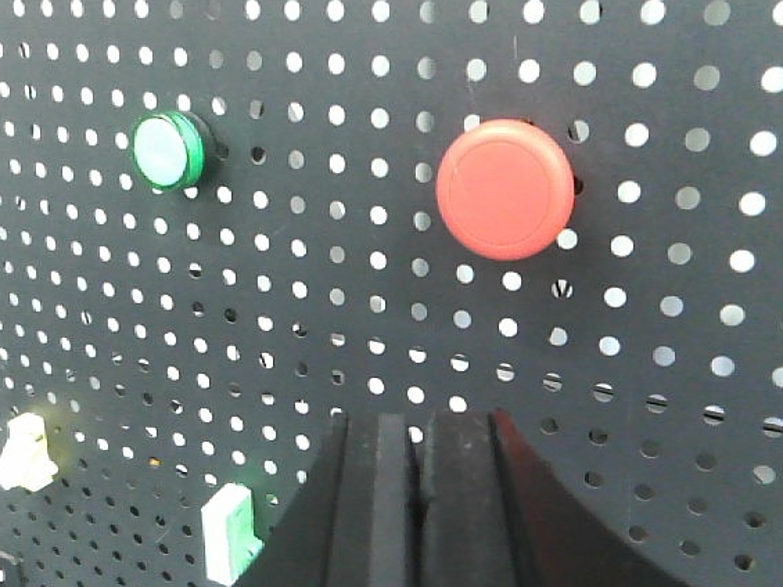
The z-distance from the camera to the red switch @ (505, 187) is 19 centimeters.
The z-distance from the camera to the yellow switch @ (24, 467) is 34 centimeters.
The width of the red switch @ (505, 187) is 4 centimeters.
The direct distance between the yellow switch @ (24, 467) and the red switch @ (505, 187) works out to 28 centimeters.
